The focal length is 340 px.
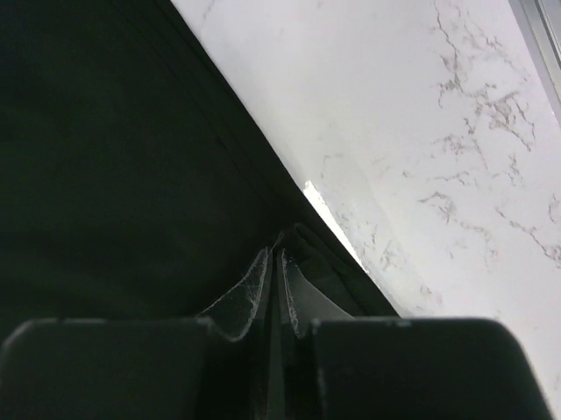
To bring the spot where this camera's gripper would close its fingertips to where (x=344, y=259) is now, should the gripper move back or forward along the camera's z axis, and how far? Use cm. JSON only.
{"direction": "forward", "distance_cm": 3.3}

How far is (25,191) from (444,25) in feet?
0.711

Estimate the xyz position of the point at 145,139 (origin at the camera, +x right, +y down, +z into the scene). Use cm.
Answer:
(-6.4, -3.4, 16.4)

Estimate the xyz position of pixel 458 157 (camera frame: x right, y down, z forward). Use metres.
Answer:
(0.092, -0.028, 0.174)

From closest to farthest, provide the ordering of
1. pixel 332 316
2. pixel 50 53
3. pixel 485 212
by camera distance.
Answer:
pixel 332 316
pixel 50 53
pixel 485 212

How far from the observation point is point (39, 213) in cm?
16.7

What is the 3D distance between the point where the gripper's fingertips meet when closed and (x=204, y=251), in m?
0.044

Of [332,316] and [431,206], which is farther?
[431,206]

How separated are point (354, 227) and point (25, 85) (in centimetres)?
17.2

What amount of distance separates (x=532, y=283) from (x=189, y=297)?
18.9cm

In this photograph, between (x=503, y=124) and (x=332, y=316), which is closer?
(x=332, y=316)

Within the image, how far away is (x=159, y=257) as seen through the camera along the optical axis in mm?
174

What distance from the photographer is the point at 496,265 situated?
18.8 cm

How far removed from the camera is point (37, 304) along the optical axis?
6.75 inches

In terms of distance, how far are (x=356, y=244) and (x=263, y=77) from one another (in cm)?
9.7

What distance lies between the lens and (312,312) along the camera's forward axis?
0.082 meters

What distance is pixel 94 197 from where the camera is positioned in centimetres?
16.8

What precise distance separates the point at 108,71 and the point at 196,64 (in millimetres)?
42

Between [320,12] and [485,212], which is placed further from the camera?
[485,212]

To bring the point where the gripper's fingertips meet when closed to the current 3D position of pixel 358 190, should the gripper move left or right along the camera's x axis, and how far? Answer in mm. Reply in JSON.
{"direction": "right", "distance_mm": 42}

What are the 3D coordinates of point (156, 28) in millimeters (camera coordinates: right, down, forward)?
(-56, -84, 155)

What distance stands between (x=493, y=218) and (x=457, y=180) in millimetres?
30

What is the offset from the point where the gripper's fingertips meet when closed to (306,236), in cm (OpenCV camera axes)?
(1.5, -0.8, 1.7)

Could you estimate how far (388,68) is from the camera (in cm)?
16.4

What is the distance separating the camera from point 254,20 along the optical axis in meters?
0.158

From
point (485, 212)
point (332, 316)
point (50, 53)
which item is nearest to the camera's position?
point (332, 316)

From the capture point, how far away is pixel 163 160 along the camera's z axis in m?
0.167
